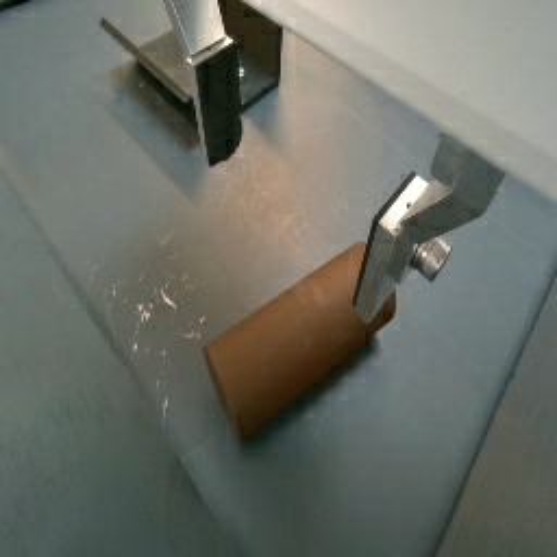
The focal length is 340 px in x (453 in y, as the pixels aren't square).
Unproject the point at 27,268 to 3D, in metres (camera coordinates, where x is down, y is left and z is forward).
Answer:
(-0.004, 0.141, 0.193)

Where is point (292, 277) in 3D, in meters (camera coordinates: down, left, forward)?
(0.000, -0.014, 0.227)

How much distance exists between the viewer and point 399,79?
71 mm

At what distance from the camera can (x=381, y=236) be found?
110 millimetres

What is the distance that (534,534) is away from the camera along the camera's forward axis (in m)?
0.137

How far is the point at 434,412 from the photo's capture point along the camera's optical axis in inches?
7.50

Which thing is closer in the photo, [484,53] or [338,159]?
[484,53]

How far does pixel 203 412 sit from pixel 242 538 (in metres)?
0.051

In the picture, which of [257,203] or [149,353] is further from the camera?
[257,203]

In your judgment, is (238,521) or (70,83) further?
(70,83)

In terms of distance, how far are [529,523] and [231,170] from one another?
0.235 meters

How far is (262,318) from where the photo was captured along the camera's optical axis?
0.558 feet

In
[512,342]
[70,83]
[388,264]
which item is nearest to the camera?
[388,264]

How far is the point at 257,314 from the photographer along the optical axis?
0.174m

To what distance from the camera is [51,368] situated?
6.17 inches

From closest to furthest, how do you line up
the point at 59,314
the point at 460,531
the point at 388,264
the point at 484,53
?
the point at 484,53 < the point at 388,264 < the point at 460,531 < the point at 59,314

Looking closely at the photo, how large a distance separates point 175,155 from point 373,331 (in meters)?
0.187

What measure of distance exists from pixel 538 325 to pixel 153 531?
0.757 feet

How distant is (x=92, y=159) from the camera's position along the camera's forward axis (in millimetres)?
268

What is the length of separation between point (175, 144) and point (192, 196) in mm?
49

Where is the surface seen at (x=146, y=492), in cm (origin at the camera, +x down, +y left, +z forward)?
(6.8, 5.3, 14.3)

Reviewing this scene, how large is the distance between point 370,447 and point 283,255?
4.16 inches

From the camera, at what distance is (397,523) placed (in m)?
0.165
